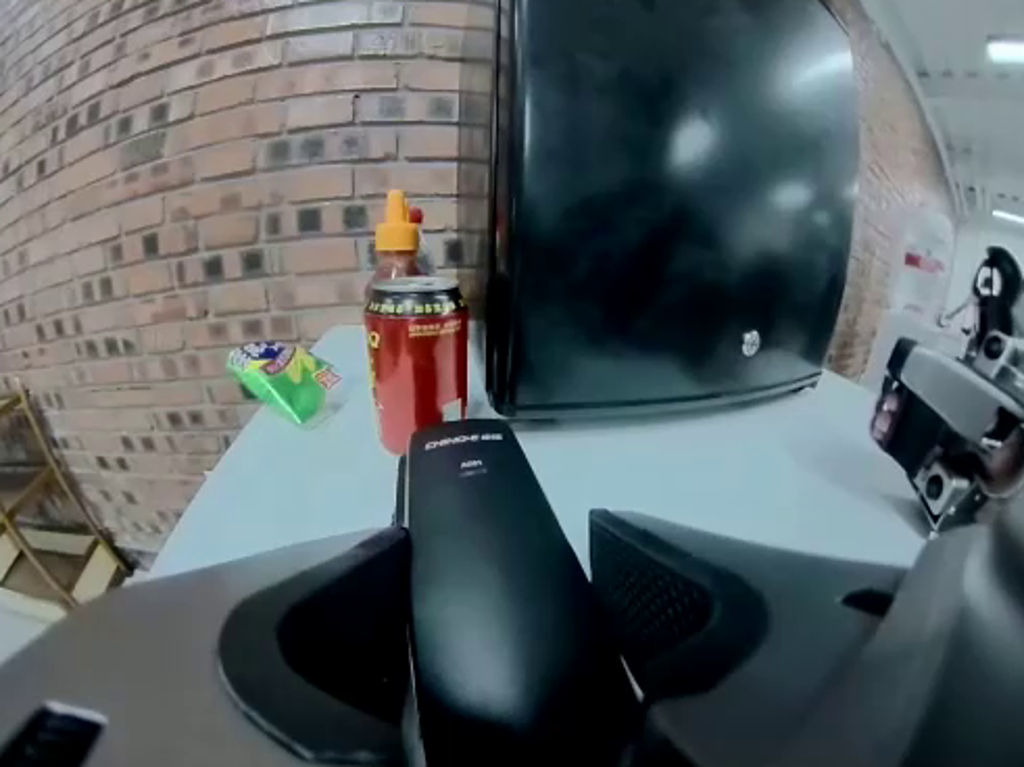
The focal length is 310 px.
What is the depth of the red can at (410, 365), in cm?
19.7
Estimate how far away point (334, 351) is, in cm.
41.1
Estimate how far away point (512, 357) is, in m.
0.207
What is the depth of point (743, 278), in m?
0.206
